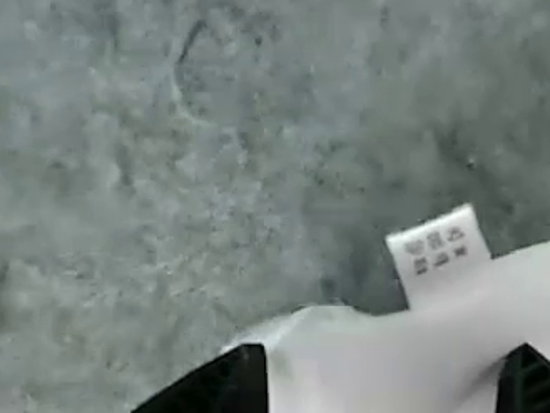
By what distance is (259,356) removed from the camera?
128 millimetres

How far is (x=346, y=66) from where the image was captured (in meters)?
0.145

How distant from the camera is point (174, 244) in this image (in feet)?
0.508

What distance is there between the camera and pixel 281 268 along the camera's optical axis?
0.513ft

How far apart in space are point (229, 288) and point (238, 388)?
41 millimetres

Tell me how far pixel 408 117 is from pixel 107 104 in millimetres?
58

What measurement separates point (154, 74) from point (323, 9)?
0.034 m

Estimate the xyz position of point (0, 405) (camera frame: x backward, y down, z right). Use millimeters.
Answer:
(-165, 43, -59)

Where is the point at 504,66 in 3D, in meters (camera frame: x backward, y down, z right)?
(-0.145, -0.027, 0.044)

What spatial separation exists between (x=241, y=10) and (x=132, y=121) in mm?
29

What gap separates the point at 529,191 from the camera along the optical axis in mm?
152

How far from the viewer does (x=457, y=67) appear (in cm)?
14.5

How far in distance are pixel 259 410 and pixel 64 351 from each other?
0.189 feet

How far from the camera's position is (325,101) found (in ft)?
0.481

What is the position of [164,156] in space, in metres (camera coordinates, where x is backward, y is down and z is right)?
(-0.150, -0.010, -0.022)

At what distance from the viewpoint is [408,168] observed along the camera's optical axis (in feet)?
0.494

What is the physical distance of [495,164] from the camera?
150 millimetres

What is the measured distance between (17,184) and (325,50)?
0.214 ft
